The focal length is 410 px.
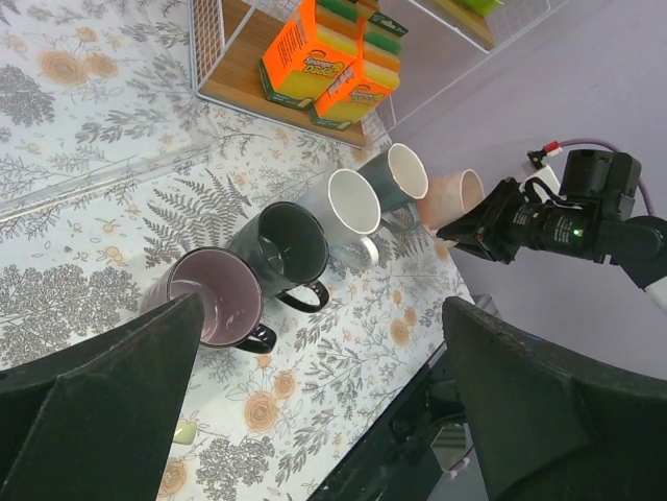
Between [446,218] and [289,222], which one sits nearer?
[289,222]

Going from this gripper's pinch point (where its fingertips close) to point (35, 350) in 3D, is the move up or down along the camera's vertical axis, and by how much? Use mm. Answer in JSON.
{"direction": "down", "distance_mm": 60}

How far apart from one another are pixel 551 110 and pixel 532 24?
0.423ft

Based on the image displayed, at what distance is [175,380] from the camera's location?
124 mm

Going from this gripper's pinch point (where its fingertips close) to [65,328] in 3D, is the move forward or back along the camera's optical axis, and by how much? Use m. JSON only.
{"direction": "forward", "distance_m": 0.197}

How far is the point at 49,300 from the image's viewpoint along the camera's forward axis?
1.136 feet

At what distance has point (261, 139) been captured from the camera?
0.560 m

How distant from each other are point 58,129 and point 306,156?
1.043 ft

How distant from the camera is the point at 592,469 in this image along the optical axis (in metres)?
0.067

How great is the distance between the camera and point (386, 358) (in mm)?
583

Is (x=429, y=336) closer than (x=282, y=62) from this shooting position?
No

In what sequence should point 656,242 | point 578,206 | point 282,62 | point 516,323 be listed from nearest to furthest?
1. point 656,242
2. point 578,206
3. point 282,62
4. point 516,323

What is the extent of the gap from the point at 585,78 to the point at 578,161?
0.730 ft

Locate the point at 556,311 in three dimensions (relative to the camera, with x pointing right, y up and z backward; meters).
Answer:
(0.425, -0.105, -0.748)

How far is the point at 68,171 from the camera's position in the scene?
0.388m

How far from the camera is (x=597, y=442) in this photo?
0.065 m

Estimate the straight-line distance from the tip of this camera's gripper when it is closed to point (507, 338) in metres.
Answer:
0.068

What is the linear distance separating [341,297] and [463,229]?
0.200 metres

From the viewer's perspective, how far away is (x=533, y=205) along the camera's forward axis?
517 mm

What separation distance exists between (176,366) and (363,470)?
44.3 cm

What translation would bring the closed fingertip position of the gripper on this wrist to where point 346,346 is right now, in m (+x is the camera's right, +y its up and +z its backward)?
(0.029, -0.103, -0.394)

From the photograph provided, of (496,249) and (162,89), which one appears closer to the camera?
(162,89)

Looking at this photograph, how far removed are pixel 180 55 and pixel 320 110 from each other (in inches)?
7.88

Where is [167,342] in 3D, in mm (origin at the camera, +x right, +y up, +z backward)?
(-45, -25, -117)

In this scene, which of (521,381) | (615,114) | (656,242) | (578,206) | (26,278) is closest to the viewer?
(521,381)

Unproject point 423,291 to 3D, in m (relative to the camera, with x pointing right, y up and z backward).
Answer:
(0.165, -0.063, -0.688)

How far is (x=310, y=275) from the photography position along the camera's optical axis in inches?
17.26
